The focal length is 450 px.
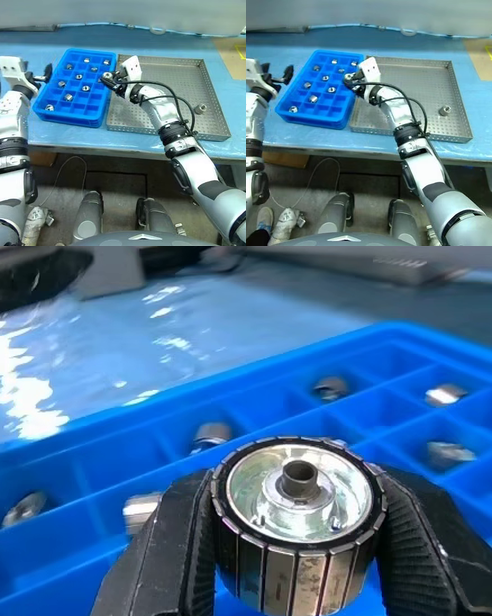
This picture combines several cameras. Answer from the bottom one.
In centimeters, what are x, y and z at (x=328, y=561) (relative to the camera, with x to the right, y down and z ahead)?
(1.4, 2.2, 7.5)

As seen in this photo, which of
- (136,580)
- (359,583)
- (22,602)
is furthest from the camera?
(22,602)

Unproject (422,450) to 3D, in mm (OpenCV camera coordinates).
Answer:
(105, 12, 267)

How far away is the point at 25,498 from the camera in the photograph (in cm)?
25.0

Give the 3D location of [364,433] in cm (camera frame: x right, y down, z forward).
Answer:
(7.2, 0.2, 27.2)

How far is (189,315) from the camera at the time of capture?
0.659m

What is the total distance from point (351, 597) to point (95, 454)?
21.6 cm

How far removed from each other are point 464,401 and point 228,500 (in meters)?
0.247

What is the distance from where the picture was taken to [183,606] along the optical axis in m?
0.060

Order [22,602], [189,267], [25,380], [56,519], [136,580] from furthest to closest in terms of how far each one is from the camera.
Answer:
[189,267]
[25,380]
[56,519]
[22,602]
[136,580]

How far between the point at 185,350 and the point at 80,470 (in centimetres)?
29.6

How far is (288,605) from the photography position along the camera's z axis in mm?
82

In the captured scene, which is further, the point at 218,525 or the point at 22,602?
the point at 22,602

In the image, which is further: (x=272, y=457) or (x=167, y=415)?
(x=167, y=415)

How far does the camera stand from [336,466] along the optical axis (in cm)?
9.5

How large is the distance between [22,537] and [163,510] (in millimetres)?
179

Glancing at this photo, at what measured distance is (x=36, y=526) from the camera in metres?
0.225

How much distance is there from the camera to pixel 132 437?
27.7cm

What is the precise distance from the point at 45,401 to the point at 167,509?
0.428 m

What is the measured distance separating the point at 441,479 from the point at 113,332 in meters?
0.525

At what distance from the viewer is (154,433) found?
0.927 feet

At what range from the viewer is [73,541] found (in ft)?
0.761

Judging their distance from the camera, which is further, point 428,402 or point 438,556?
point 428,402
